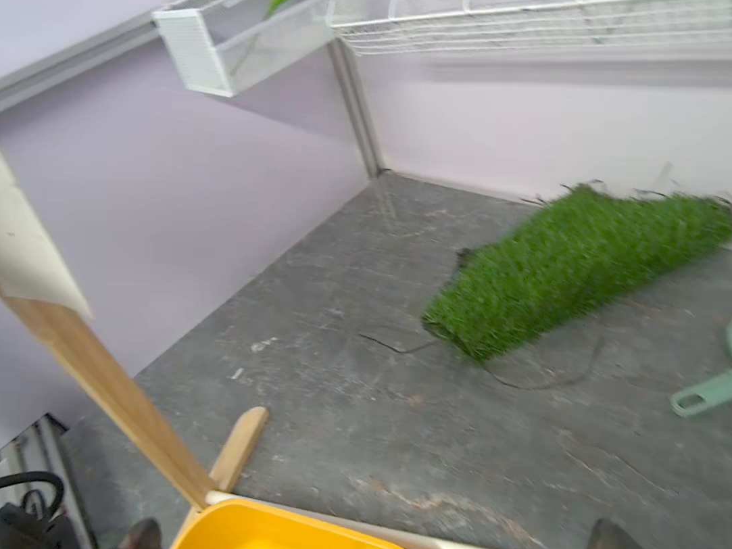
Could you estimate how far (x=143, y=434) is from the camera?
402 millimetres

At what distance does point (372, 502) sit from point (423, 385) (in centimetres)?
13.5

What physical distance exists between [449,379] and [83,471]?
1.610 ft

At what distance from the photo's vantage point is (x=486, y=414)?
0.472 metres

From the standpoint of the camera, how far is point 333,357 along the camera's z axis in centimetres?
60.1

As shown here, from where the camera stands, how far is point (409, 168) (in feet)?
2.986

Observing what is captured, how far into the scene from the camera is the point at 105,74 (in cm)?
64.1

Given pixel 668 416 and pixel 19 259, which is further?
pixel 668 416

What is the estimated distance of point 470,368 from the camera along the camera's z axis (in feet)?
1.710

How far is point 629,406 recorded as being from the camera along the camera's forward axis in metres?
0.431

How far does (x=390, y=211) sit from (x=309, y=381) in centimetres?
35.2

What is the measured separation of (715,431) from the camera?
0.392 metres

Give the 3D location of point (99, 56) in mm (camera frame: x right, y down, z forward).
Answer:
(-355, -270, 617)

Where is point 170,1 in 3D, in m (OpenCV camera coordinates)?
(-0.283, -0.368, 0.675)

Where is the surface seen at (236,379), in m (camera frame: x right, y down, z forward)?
(-0.179, 0.137, 0.630)

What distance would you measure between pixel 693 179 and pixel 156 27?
2.372ft

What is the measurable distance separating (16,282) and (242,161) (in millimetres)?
555

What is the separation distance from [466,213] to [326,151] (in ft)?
1.045

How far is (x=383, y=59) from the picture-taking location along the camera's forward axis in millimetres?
798

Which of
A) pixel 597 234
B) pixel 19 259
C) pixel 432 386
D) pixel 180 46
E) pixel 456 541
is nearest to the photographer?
pixel 19 259

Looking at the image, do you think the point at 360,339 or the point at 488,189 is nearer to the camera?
the point at 360,339

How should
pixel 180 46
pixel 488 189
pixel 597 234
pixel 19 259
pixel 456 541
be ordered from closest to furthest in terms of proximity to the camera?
1. pixel 19 259
2. pixel 456 541
3. pixel 597 234
4. pixel 180 46
5. pixel 488 189

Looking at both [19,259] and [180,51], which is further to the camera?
[180,51]
